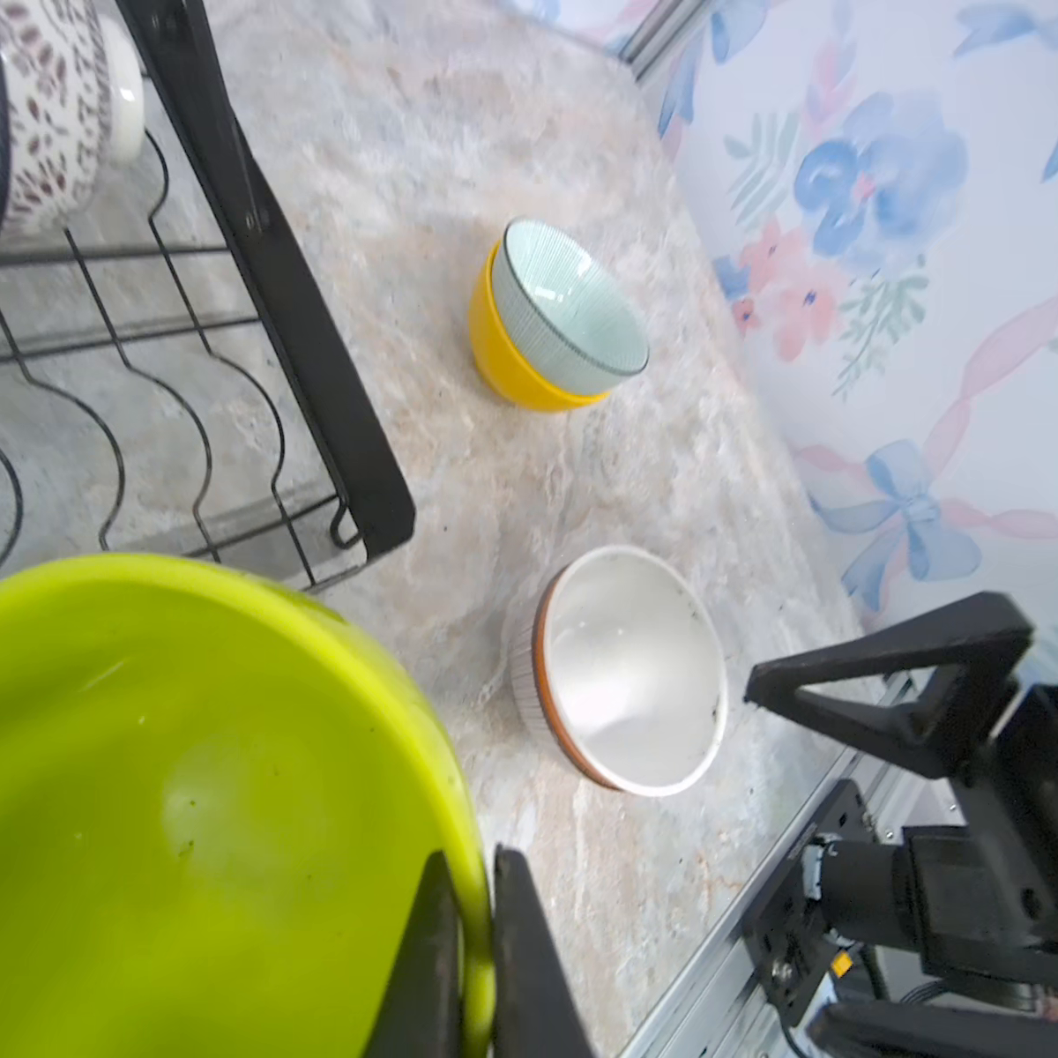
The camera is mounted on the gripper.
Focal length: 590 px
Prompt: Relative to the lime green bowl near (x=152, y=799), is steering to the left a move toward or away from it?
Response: toward

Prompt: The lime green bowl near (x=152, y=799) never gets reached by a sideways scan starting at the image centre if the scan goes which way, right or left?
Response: right

